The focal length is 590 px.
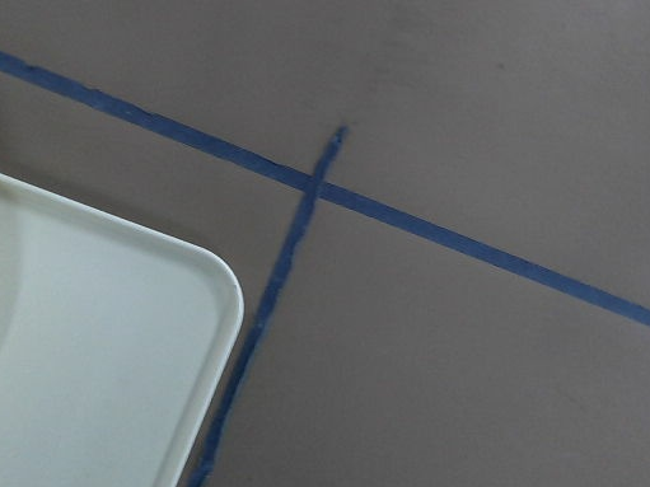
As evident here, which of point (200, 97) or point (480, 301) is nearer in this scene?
point (200, 97)

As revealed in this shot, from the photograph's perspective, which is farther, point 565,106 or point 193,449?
point 565,106

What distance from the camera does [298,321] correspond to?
1.096 feet

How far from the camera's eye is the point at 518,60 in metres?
0.357

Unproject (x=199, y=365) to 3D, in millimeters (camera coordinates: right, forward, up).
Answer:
(-68, 322, -66)

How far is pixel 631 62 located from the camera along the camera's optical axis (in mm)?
369

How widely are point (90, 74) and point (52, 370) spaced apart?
0.521 feet

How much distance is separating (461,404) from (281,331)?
0.376ft

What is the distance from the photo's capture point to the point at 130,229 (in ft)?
1.039

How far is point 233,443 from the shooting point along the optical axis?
327 mm

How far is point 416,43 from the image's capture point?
34.8cm

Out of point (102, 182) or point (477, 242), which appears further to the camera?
point (477, 242)

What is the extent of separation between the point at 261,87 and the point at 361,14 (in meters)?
0.074

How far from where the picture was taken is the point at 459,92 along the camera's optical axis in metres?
0.351

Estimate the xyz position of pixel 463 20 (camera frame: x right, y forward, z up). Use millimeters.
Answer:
(83, 353, 134)

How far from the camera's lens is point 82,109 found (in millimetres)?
320

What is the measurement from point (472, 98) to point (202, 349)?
8.41 inches

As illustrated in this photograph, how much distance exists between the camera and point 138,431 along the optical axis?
31.7 cm

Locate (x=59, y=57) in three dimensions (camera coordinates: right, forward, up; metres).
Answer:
(-0.142, 0.319, 0.100)

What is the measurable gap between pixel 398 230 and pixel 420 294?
39mm

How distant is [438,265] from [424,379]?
0.067m
